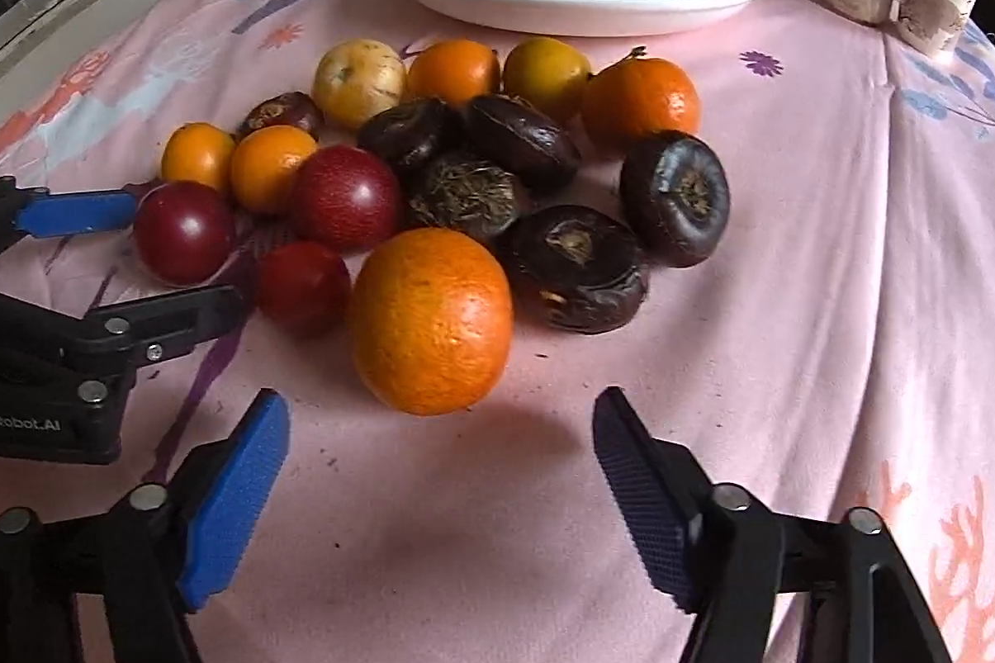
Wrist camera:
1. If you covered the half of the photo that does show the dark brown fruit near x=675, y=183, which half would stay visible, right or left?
Left
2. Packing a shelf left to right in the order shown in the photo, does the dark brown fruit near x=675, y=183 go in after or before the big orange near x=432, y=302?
After
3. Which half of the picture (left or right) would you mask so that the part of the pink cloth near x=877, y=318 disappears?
Right
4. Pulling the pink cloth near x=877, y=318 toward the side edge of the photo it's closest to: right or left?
Right
